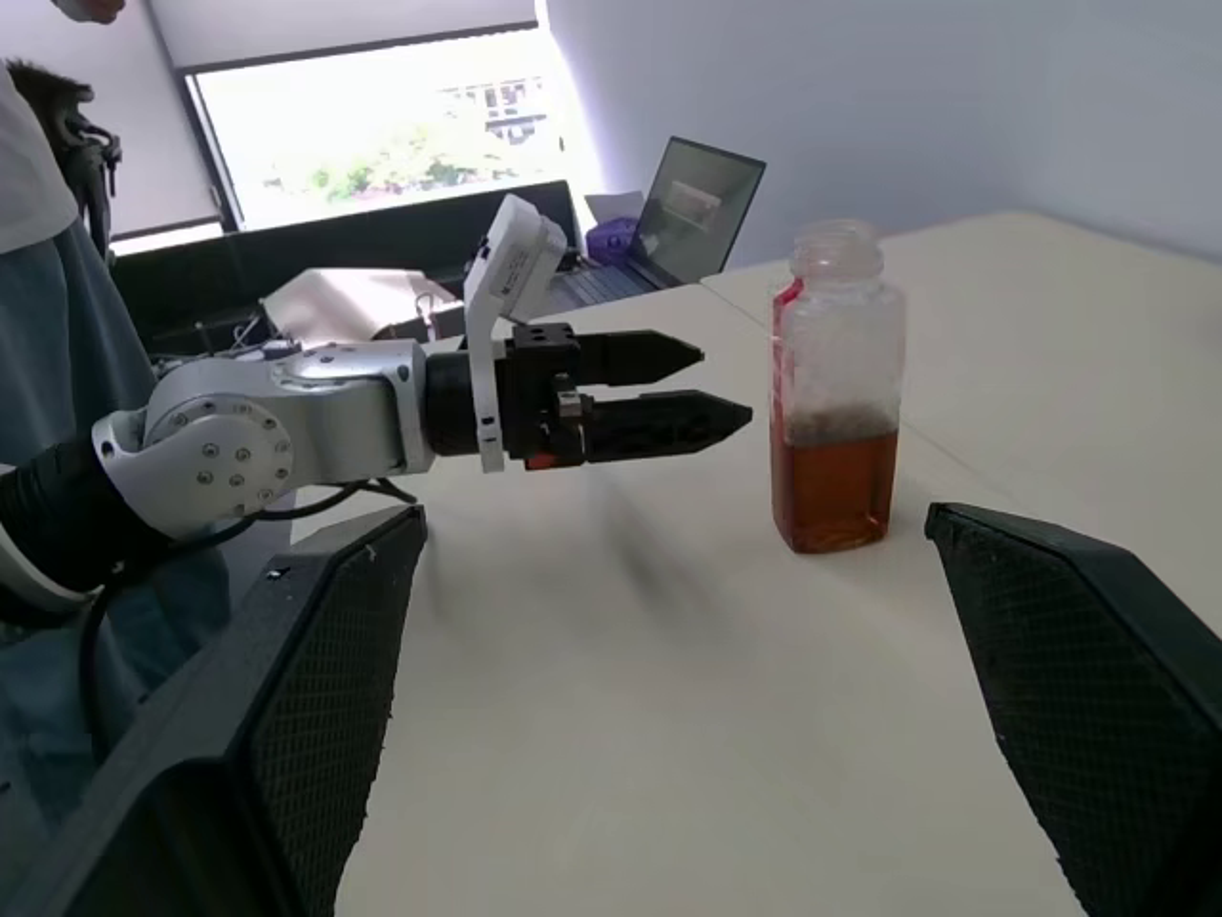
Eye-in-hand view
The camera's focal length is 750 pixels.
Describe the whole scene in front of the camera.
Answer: A clear bottle partly filled with reddish-brown liquid stands uncapped on a pale table, with a silver and black robot arm reaching toward it from the left. The dark jaws of the camera's own gripper show at both sides of the view. Behind them are an open laptop, a bright window and part of a person in blue bottoms.
Distance of the bottle at [837, 409] from the lens, in cm? Digits only.
Answer: 33.3
What would the bottle at [837, 409] measure tip to tip, in cm? Digits only.
Answer: 15.7
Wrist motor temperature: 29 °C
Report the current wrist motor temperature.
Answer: The wrist motor temperature is 29 °C.
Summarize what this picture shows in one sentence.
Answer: A robot arm with a black two-fingered gripper points toward a bottle of reddish-brown liquid on a light-coloured table, seen from between another gripper's jaws.
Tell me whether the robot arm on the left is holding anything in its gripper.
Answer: No, its gripper fingers are empty.
